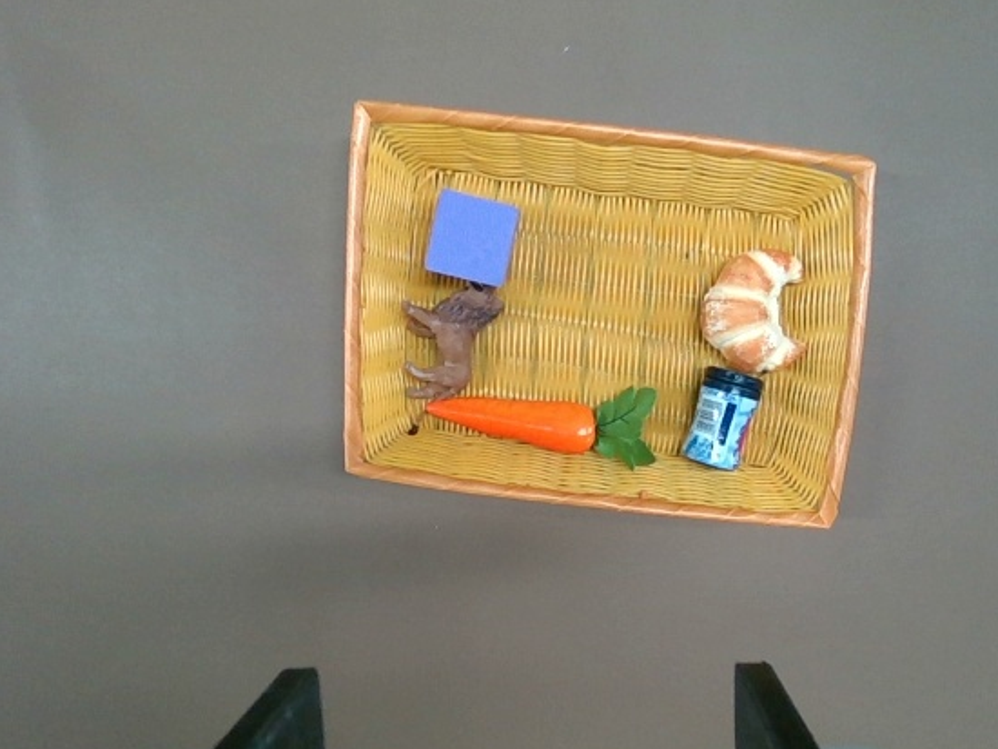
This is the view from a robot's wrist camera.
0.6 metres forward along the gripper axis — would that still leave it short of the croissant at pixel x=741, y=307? nope
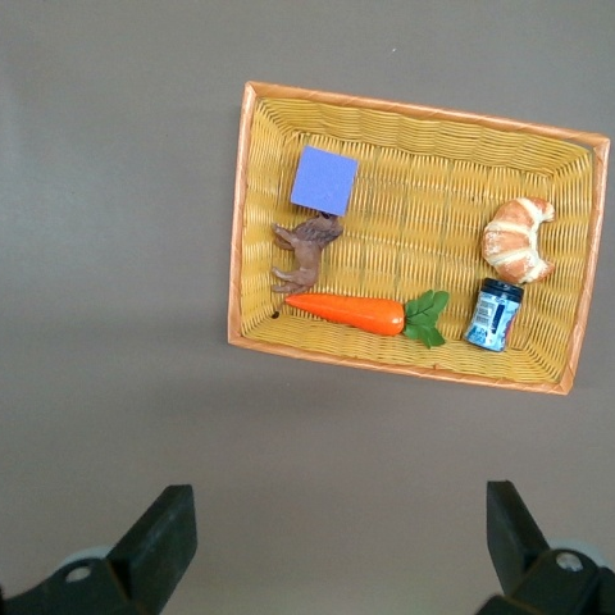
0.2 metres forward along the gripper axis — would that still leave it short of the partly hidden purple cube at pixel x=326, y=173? yep
